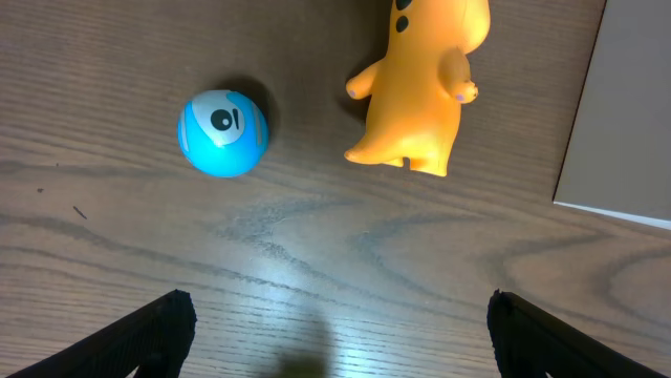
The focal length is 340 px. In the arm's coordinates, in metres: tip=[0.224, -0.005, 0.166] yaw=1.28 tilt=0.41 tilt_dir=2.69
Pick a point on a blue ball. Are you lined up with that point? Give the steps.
Blue ball: pixel (222, 126)
Where the gripper would land: (322, 219)
Gap right in the picture ~ -0.062 m
Gap up in the picture ~ 0.066 m
Picture right, in the arm's axes = (cos(yaw), sin(yaw)) = (cos(1.28), sin(1.28)) = (0.287, 0.958)
Picture up, in the arm's axes = (-sin(yaw), cos(yaw)) = (-0.958, 0.287)
Move = gap right * picture right + gap up * picture up = -0.062 * (0.287, 0.958) + 0.066 * (-0.958, 0.287) = (-0.081, -0.040) m
Target = tip + move = (0.224, -0.005) + (-0.081, -0.040) = (0.143, -0.045) m
Distance to move = sqrt((-0.081)**2 + (-0.040)**2) = 0.090 m
Lined up (within 0.02 m)? 0.090 >= 0.02, so no
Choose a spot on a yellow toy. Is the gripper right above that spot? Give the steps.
Yellow toy: pixel (417, 83)
Where the gripper would land: (322, 219)
Gap right in the picture ~ 0.058 m
Gap up in the picture ~ 0.093 m
Picture right, in the arm's axes = (cos(yaw), sin(yaw)) = (cos(1.28), sin(1.28)) = (0.287, 0.958)
Picture up, in the arm's axes = (-sin(yaw), cos(yaw)) = (-0.958, 0.287)
Move = gap right * picture right + gap up * picture up = 0.058 * (0.287, 0.958) + 0.093 * (-0.958, 0.287) = (-0.072, 0.082) m
Target = tip + move = (0.224, -0.005) + (-0.072, 0.082) = (0.152, 0.077) m
Distance to move = sqrt((-0.072)**2 + 0.082**2) = 0.109 m
Lined up (within 0.02 m)? 0.109 >= 0.02, so no
